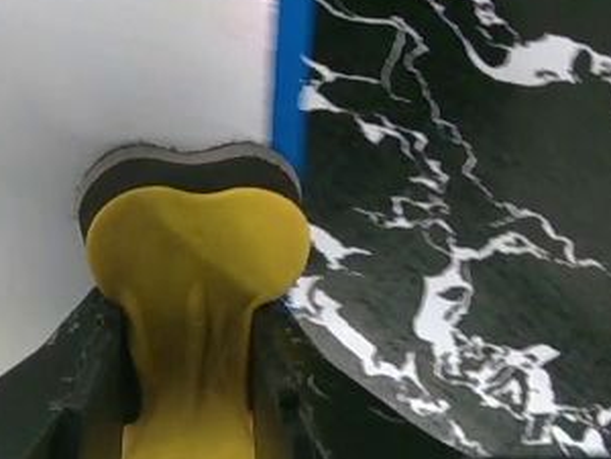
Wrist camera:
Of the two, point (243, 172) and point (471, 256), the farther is point (471, 256).
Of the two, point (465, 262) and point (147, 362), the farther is point (465, 262).
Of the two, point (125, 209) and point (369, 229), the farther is point (369, 229).
